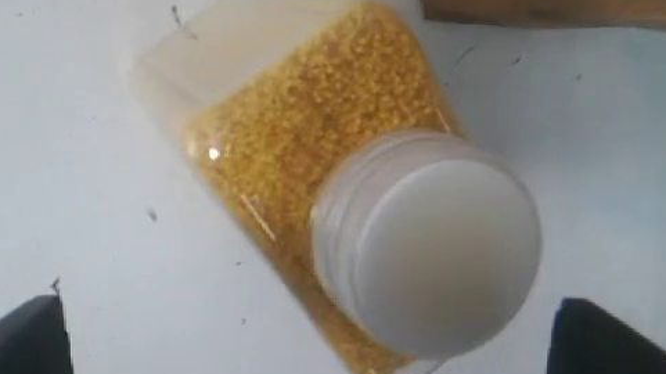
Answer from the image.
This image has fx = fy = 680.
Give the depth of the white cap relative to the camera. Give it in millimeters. 121mm
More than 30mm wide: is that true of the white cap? yes
